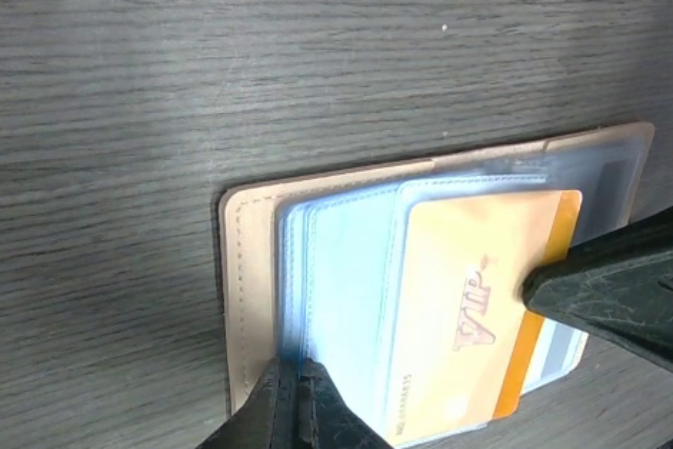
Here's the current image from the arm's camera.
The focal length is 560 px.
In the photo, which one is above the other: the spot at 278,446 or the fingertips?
The fingertips appear above the spot at 278,446 in the photo.
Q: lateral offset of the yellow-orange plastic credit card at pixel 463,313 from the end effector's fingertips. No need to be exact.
2in right, more or less.
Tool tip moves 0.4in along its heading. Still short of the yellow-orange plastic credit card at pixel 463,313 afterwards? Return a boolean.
true
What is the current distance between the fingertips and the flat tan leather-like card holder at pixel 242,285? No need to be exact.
1in in a straight line.
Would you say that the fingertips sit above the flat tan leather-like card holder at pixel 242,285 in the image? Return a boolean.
False.
